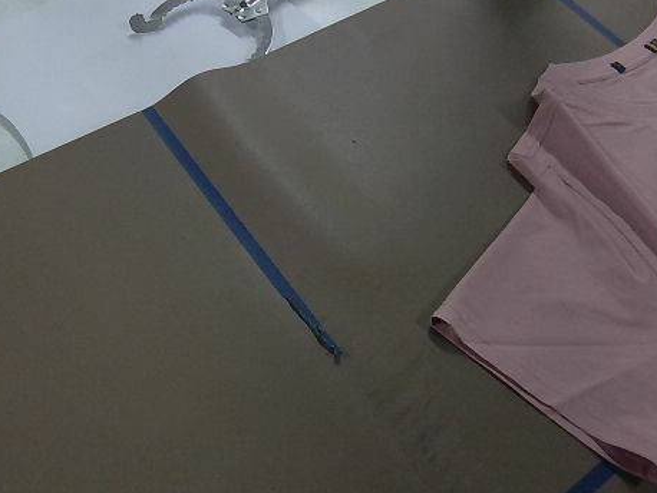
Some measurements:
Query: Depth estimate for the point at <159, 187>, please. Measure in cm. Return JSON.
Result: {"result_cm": 48.5}
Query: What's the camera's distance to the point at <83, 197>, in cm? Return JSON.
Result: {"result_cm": 47.3}
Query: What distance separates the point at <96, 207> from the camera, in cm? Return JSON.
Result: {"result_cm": 47.0}
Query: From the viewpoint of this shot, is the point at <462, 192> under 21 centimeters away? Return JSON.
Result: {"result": false}
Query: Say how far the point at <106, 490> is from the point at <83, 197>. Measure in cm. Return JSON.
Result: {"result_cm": 20.8}
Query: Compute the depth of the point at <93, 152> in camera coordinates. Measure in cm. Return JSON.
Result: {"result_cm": 49.4}
